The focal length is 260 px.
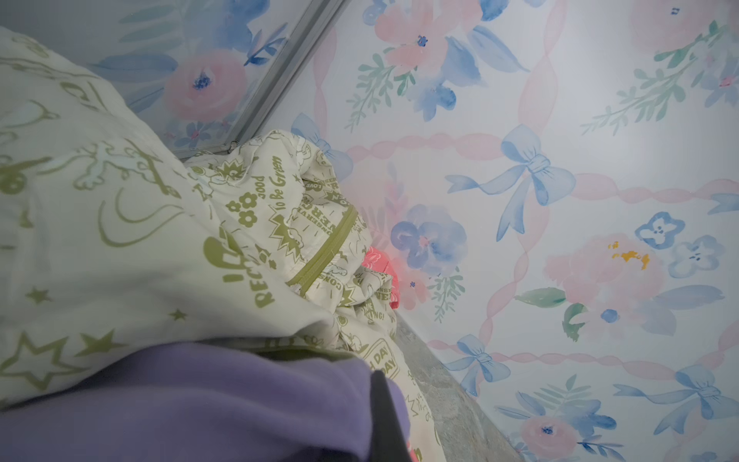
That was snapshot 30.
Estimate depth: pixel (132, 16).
23.7 centimetres

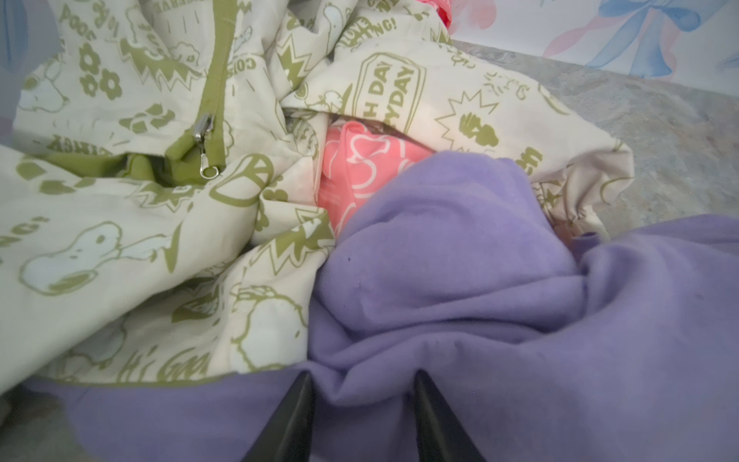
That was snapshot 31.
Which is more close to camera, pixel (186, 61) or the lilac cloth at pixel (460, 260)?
The lilac cloth at pixel (460, 260)

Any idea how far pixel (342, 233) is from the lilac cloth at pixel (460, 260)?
5.4 centimetres

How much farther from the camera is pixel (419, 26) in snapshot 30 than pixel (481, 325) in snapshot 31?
31.5 centimetres

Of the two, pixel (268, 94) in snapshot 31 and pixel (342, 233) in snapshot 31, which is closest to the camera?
Pixel (342, 233) in snapshot 31

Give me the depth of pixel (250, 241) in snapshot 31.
12.6 centimetres

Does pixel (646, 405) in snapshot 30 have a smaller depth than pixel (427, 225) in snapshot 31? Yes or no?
No

